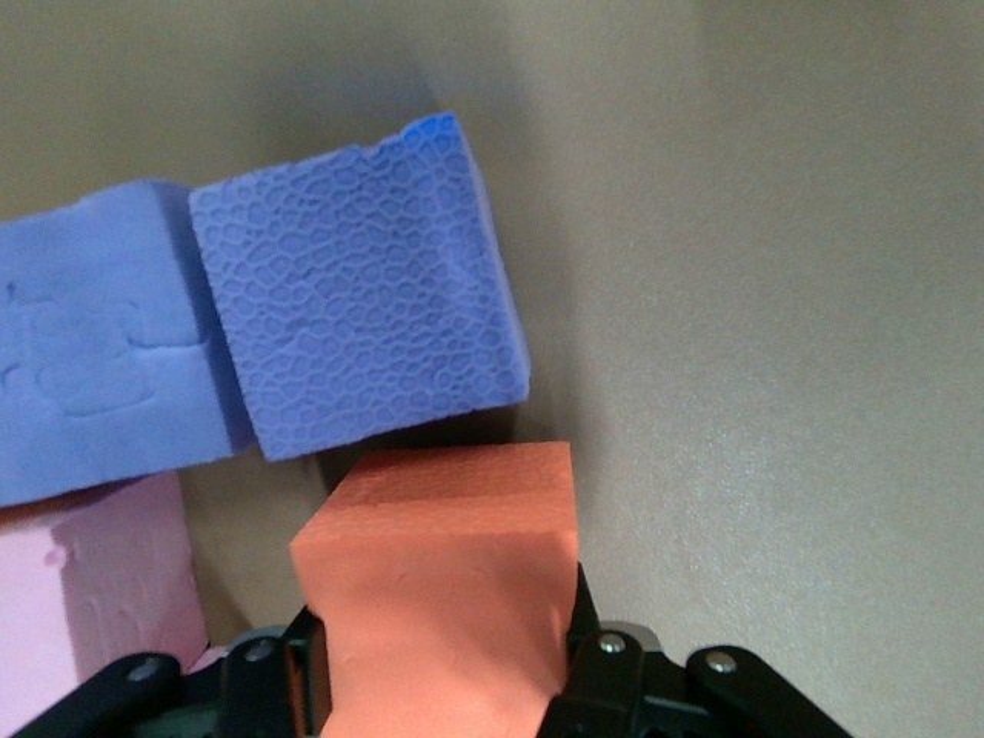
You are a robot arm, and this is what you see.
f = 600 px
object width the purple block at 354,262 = 58 mm
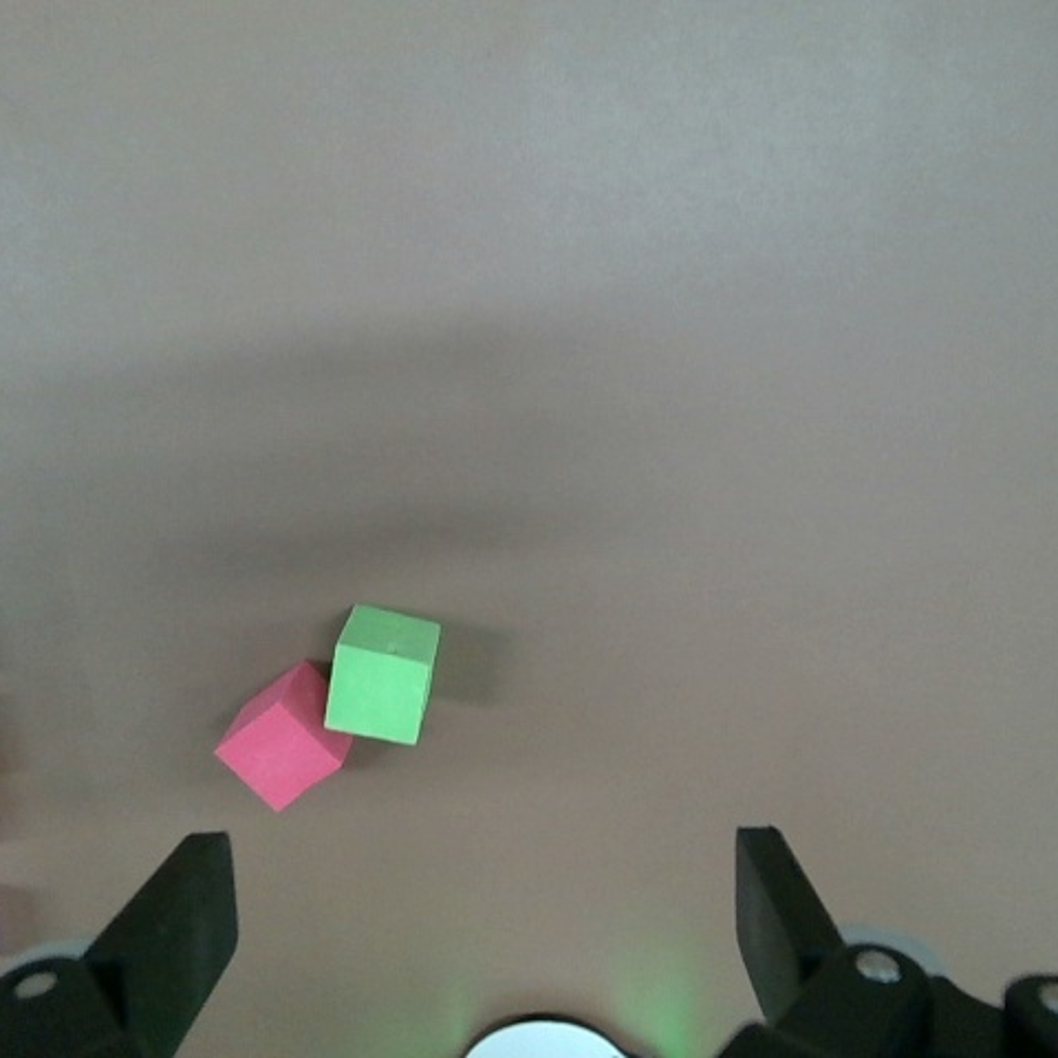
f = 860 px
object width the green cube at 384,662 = 59 mm
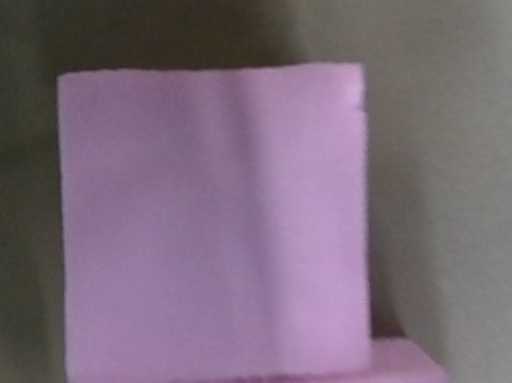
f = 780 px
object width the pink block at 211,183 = 59 mm
